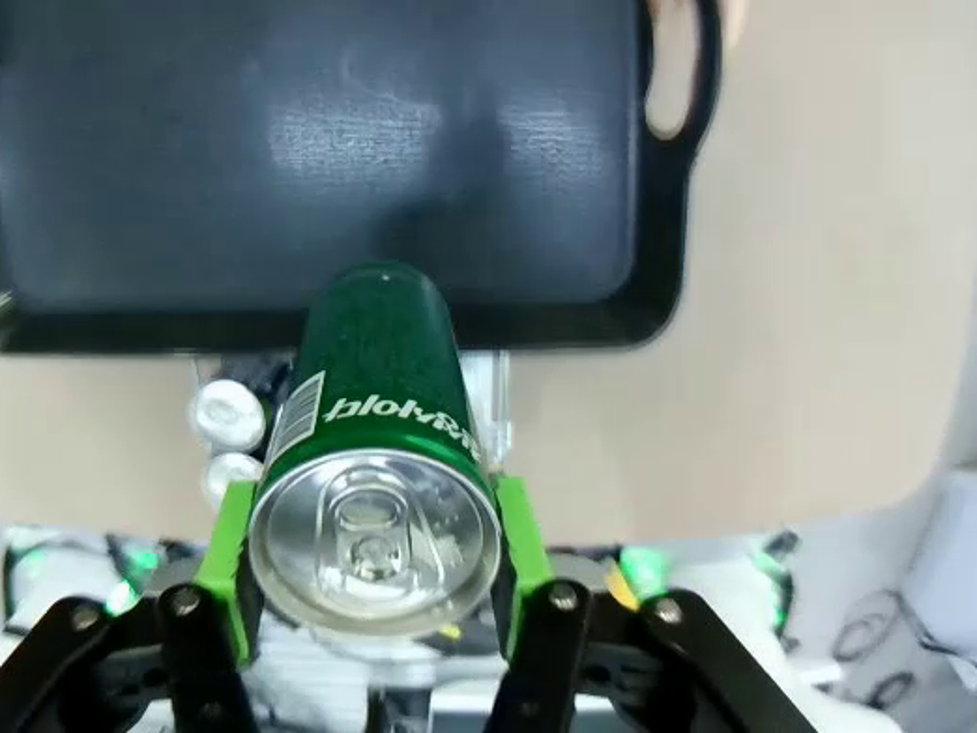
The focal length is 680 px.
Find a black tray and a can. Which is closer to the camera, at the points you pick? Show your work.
Black tray: pixel (276, 60), depth ≈ 31.0 cm
Can: pixel (227, 416), depth ≈ 43.1 cm
Compare the depths: 31.0 < 43.1
Closer to the camera: black tray
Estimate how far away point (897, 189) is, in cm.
46.6
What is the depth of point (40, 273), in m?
0.357
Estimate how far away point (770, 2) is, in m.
0.433
